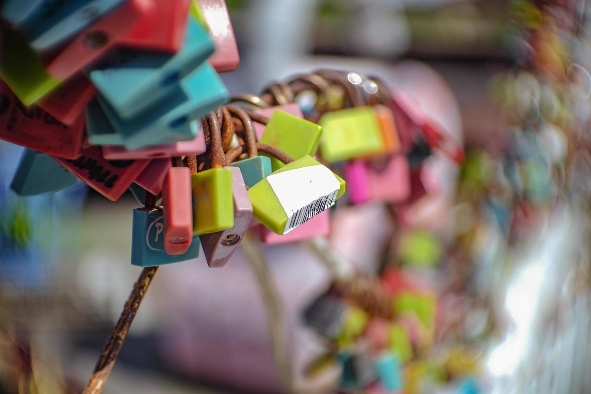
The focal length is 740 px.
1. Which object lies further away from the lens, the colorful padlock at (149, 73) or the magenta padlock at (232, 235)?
The magenta padlock is further away.
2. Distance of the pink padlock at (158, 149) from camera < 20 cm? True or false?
false
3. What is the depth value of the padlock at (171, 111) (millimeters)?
Maybe 255 mm.
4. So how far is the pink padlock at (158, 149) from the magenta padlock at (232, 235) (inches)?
approx 1.8 in
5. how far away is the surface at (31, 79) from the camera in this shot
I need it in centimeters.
25.7 cm or so.
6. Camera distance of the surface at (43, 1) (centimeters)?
It's 24.3 cm away.
